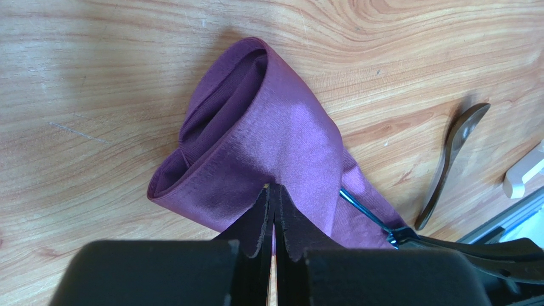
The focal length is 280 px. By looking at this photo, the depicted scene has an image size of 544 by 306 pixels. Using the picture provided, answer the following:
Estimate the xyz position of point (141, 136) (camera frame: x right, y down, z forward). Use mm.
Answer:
(-60, -8, 122)

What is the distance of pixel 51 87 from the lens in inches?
3.86

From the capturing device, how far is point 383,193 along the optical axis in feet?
0.82

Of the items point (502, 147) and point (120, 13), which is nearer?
point (120, 13)

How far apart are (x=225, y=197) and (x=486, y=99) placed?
0.897 ft

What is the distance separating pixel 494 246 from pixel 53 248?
1.102 ft

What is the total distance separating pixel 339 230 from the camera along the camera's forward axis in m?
0.24

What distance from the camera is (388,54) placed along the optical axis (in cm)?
17.1

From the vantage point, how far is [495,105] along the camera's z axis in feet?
0.91

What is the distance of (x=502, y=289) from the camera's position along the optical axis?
0.23 meters

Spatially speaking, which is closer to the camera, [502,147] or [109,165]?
[109,165]

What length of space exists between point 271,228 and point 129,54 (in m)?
0.08

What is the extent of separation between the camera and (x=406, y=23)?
16.6cm

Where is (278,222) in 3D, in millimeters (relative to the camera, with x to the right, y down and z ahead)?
(1, 23, 93)

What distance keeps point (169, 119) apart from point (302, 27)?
0.08m

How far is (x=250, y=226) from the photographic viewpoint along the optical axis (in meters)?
0.09

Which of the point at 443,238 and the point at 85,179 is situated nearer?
the point at 85,179

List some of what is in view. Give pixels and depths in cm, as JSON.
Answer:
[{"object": "brown spoon", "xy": [450, 156], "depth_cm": 26.3}]
